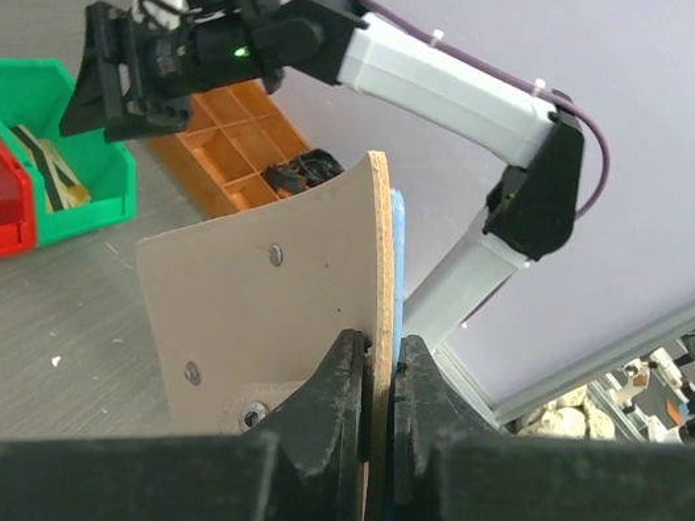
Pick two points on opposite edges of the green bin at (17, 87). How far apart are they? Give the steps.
Physical size ≈ 18.6 cm
Opposite edges: (10, 58), (99, 227)
Size in the image = sqrt((99 - 10)^2 + (227 - 58)^2) = 191 px
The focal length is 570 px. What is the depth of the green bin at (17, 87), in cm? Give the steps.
Distance = focal length * physical size / size in the image = 570 * 18.6 / 191 = 55.5 cm
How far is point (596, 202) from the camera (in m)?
0.834
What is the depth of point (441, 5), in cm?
81.3
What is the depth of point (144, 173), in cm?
72.0
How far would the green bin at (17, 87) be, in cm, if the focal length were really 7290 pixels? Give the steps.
Distance = focal length * physical size / size in the image = 7290 * 18.6 / 191 = 709.9 cm
